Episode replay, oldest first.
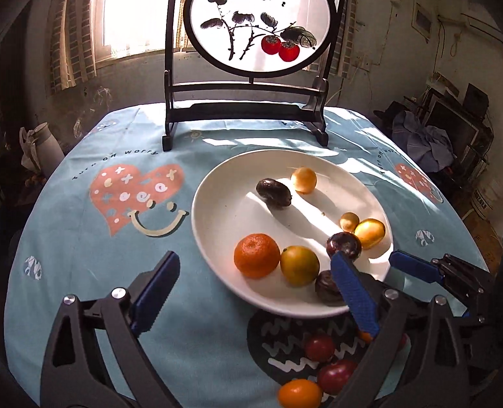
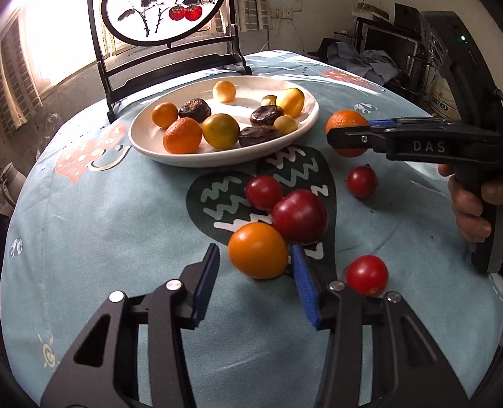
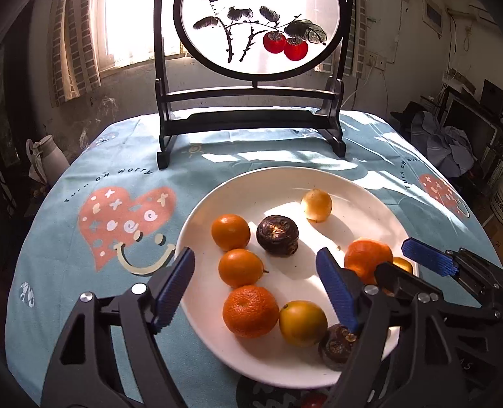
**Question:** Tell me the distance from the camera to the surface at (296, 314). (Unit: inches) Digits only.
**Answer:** 5.1

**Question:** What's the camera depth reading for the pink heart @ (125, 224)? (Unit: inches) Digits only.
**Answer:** 8.6

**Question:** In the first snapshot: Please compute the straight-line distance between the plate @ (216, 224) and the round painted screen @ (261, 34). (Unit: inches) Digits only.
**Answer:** 14.3

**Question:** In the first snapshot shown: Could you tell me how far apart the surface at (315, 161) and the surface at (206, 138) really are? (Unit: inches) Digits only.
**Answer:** 8.3

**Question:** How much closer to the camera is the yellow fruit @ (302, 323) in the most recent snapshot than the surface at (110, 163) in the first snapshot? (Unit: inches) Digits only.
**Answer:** 6.3

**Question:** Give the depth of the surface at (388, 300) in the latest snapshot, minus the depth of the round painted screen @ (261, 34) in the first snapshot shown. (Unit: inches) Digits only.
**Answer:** -8.6

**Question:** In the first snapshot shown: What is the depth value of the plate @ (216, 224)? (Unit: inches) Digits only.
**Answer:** 9.0

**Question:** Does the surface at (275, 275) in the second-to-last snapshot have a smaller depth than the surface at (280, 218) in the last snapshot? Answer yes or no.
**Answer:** yes

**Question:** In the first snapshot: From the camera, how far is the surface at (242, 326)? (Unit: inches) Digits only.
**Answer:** 6.4

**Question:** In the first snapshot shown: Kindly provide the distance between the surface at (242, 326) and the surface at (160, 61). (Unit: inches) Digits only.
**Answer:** 41.9

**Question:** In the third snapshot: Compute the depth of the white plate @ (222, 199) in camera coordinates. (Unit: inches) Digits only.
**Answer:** 9.1

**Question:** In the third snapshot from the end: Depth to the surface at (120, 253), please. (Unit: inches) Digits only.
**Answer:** 7.5

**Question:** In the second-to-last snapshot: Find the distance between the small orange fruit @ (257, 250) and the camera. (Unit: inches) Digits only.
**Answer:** 4.5

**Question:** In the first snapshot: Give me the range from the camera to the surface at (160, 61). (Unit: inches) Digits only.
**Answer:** 27.7

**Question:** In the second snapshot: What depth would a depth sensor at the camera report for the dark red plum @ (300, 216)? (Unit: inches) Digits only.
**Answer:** 4.9

